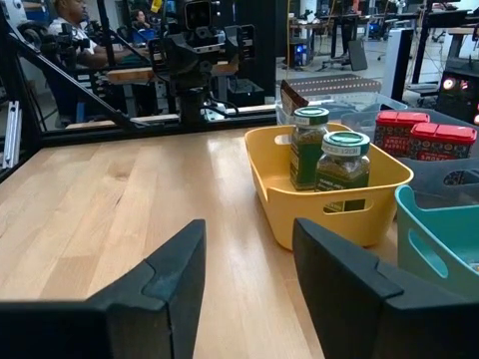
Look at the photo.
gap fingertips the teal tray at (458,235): 31.0 centimetres.
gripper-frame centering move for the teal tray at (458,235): Right by 22.9 centimetres and down by 10.6 centimetres.
